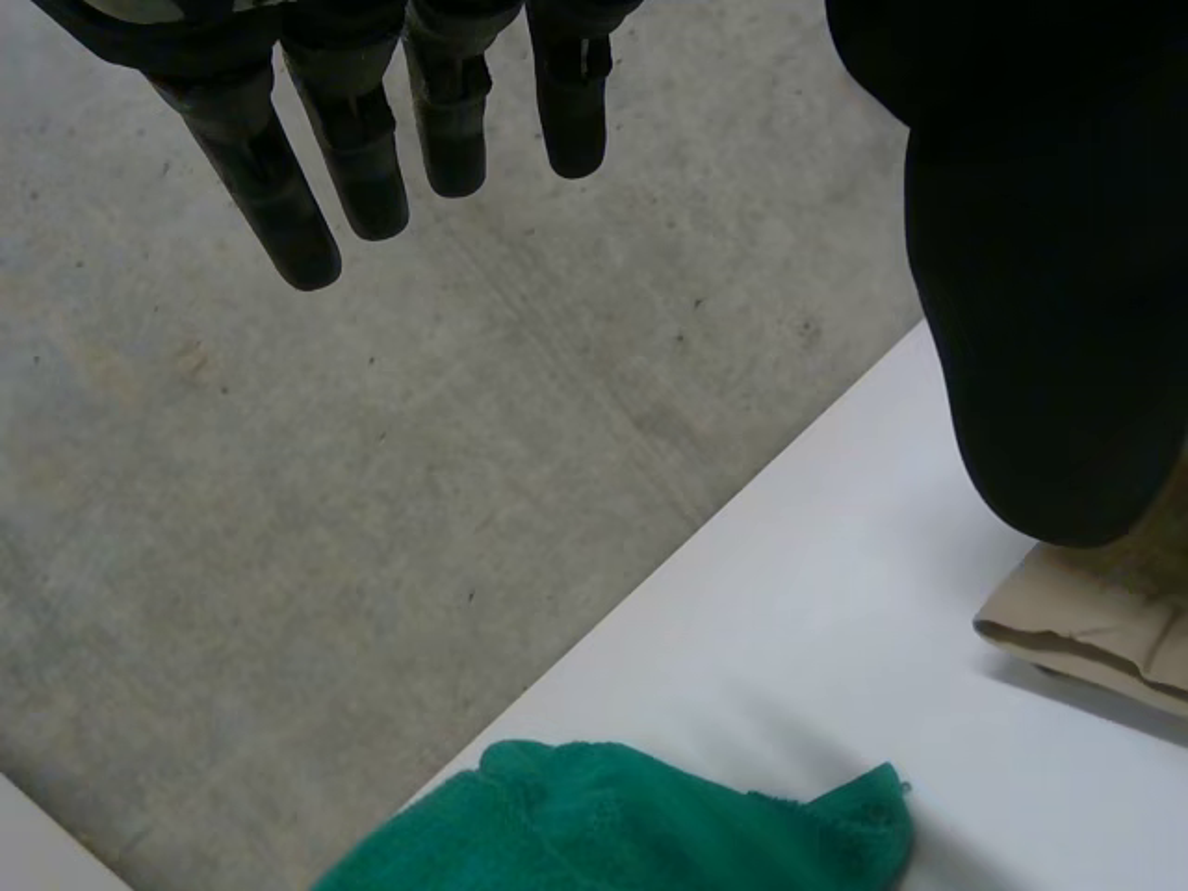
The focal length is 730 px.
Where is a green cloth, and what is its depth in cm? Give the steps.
Location: (613, 825)
Edges: (398, 814), (910, 814)
Size in pixels = 910 - 398 = 512 px
Actual size ≈ 21.6 cm
Depth = focal length × actual size / size in pixels = 730 × 21.6 / 512 = 30.8 cm
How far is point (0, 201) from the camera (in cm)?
57.1
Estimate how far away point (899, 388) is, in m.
0.65
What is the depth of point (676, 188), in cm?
70.0
